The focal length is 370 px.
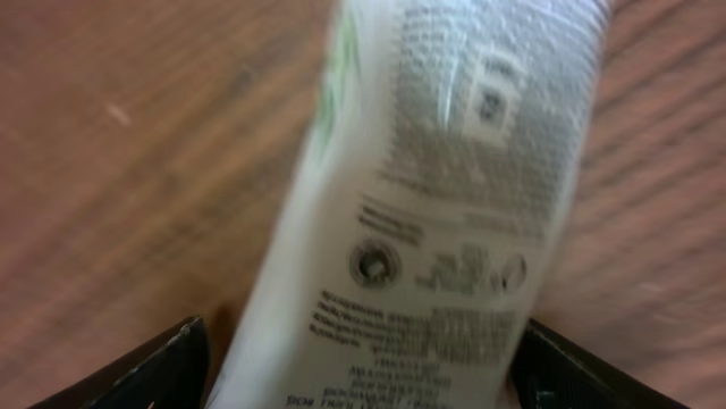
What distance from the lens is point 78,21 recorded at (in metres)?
0.12

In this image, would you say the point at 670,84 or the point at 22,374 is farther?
the point at 22,374

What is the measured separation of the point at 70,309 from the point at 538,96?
157 mm

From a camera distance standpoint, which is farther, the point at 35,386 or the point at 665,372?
the point at 35,386

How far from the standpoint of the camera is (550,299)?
0.321ft

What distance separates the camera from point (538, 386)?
8.2 cm

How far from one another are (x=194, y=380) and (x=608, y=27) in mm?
136

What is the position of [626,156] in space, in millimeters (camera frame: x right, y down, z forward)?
(69, -12, 95)

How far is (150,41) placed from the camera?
11.5cm

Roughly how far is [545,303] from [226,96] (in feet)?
0.36

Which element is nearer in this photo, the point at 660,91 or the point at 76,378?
the point at 660,91

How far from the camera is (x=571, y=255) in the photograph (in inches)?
3.82

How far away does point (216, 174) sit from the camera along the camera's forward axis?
0.11 m

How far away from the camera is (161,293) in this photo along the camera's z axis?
0.12 m

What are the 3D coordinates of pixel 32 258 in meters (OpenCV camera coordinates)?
(-0.110, 0.019, 0.122)

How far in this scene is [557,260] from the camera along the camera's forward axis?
0.10 meters

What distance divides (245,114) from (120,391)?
0.08m
